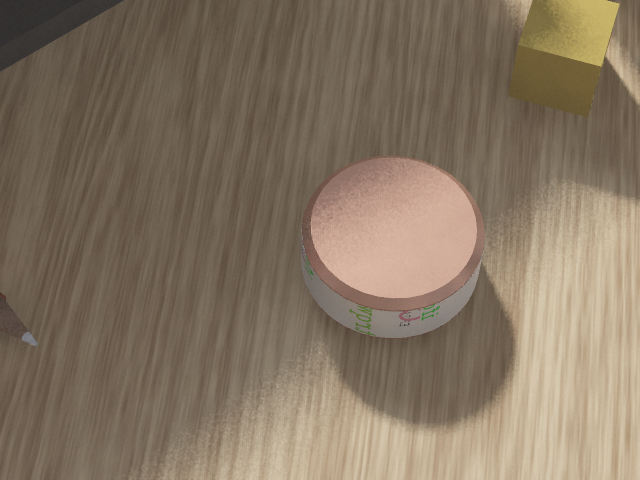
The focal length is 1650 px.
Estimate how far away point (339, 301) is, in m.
0.75
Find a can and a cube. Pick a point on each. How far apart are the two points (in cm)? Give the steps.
Can: pixel (391, 246), depth ≈ 75.7 cm
Cube: pixel (563, 53), depth ≈ 81.0 cm
Difference across the image ≈ 12.8 cm
Depth difference = 81.0 − 75.7 = 5.3 cm
Distance = √(difference across the image² + depth difference²) = √(12.8² + 5.3²) = 13.9 cm
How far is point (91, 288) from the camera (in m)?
0.78
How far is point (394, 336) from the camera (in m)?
0.77
